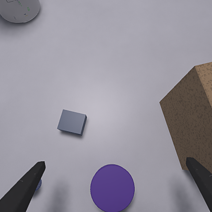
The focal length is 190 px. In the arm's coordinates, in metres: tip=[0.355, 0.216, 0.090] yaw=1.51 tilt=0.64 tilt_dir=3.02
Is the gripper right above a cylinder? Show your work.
Cylinder: pixel (112, 188)
Where the gripper would land if lowered vertically: (112, 160)
Error right in the image ≈ -0.001 m
Error up in the image ≈ -0.025 m
Image right, in the arm's axes = (cos(yaw), sin(yaw)) = (cos(1.51), sin(1.51)) = (0.061, 0.998)
Image up, in the arm's axes = (-sin(yaw), cos(yaw)) = (-0.998, 0.061)
Move = error right · image right + error up · image up = -0.001 · (0.061, 0.998) + (-0.025) · (-0.998, 0.061) = (0.025, -0.003) m
Goal = tip + move = (0.355, 0.216) + (0.025, -0.003) = (0.380, 0.213) m
Distance to move = √(0.025² + (-0.003)²) = 0.025 m
Lined up (within 0.02 m)? 0.025 ≥ 0.02, so no
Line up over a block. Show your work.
Block: pixel (72, 122)
Where the gripper would land if lowered vertically: (112, 160)
Error right in the image ≈ -0.043 m
Error up in the image ≈ 0.040 m
Image right, in the arm's axes = (cos(yaw), sin(yaw)) = (cos(1.51), sin(1.51)) = (0.061, 0.998)
Image up, in the arm's axes = (-sin(yaw), cos(yaw)) = (-0.998, 0.061)
Move = error right · image right + error up · image up = -0.043 · (0.061, 0.998) + 0.040 · (-0.998, 0.061) = (-0.043, -0.040) m
Goal = tip + move = (0.355, 0.216) + (-0.043, -0.040) = (0.312, 0.176) m
Distance to move = √((-0.043)² + (-0.040)²) = 0.059 m
Lined up before moving (within 0.02 m)? 0.059 ≥ 0.02, so no
